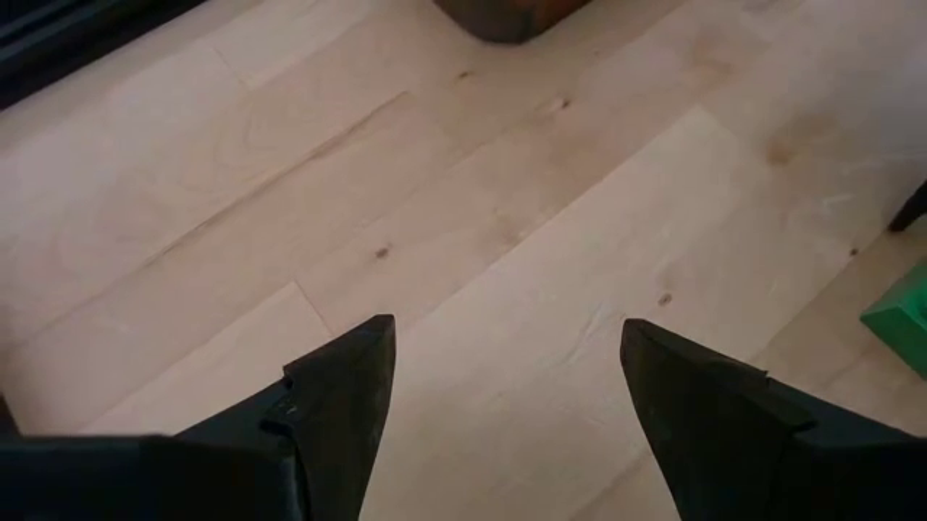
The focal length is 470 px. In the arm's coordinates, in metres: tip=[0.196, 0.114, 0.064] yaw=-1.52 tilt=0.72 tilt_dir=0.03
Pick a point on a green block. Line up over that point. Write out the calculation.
Green block: at (895, 316)
Where the gripper would land: (490, 389)
Offset right in the image ≈ 0.155 m
Offset up in the image ≈ 0.024 m
Image right, in the arm's axes = (cos(yaw), sin(yaw)) = (cos(-1.52), sin(-1.52)) = (0.051, -0.999)
Image up, in the arm's axes = (-sin(yaw), cos(yaw)) = (0.999, 0.051)
Move = offset right × image right + offset up × image up = 0.155 × (0.051, -0.999) + 0.024 × (0.999, 0.051) = (0.032, -0.154) m
Target = tip + move = (0.196, 0.114) + (0.032, -0.154) = (0.228, -0.040) m
Distance to move = √(0.032² + (-0.154)²) = 0.157 m
Lined up to begin with (within 0.02 m)? 0.157 ≥ 0.02, so no
